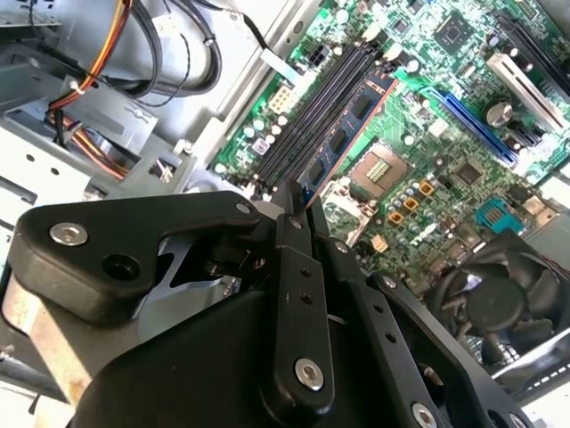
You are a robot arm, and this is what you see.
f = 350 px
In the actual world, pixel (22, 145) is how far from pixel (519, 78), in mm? Estimated: 312 mm.
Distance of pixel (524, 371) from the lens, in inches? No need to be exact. It's about 9 in away.
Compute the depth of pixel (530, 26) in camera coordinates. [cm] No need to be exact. About 25 cm.
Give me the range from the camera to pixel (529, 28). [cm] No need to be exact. Pixel (529, 28) sits about 25 cm away.
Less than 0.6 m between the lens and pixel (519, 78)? yep
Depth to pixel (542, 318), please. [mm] Its depth is about 225 mm.
